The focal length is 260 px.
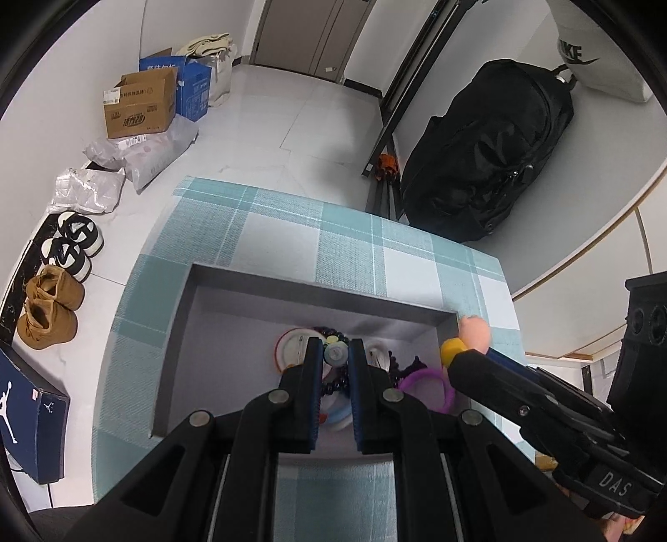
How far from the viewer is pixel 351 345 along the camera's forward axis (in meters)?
0.11

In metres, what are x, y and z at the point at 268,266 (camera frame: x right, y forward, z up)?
(-0.055, 0.213, 0.015)

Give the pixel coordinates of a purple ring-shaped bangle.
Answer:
[434, 388]

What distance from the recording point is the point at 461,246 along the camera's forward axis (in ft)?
1.06

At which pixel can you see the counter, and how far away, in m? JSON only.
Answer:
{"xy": [284, 234], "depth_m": 0.235}

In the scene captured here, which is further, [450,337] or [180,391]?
[450,337]

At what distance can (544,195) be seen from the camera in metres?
0.33

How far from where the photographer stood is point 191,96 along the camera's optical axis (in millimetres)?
759

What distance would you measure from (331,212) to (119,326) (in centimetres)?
23.1

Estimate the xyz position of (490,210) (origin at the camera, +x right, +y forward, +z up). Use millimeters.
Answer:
(282, 386, 132)

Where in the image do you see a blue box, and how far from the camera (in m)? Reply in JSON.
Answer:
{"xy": [194, 88], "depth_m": 0.739}

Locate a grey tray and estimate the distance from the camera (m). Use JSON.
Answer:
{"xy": [267, 288], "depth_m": 0.148}

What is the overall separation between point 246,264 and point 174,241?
70 millimetres

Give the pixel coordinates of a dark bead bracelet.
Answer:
(334, 386)

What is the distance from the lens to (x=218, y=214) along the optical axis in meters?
0.22

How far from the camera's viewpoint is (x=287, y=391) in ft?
0.27

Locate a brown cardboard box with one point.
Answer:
(140,104)

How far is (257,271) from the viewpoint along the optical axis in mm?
208

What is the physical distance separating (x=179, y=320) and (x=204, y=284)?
3.3 centimetres

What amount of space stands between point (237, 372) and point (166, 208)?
169 mm

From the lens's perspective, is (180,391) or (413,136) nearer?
(180,391)

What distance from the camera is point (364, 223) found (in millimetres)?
279

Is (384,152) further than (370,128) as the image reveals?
No
